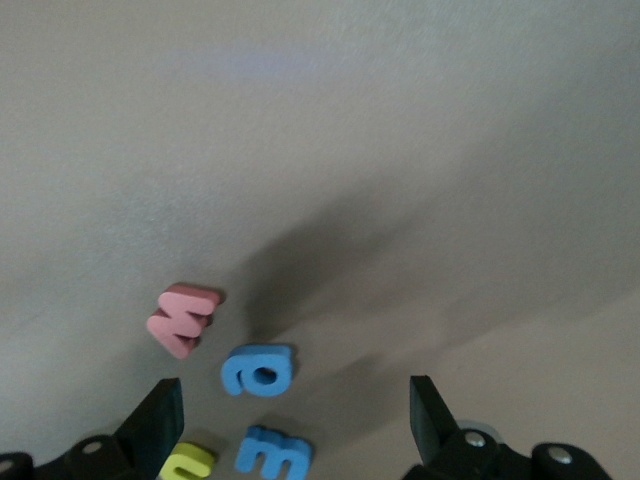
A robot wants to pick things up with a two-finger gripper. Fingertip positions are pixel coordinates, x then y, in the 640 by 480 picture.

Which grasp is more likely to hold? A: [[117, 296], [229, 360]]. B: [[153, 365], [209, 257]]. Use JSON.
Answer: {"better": "B", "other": "blocked"}

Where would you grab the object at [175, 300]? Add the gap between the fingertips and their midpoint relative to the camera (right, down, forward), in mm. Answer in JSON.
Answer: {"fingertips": [[167, 272], [197, 363]], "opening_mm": 49, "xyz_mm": [-66, 37, 182]}

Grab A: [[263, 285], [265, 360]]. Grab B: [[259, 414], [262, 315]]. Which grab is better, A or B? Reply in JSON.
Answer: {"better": "B", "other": "finger_hits_object"}

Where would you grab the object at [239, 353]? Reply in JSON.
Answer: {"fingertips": [[256, 326], [261, 405]]}

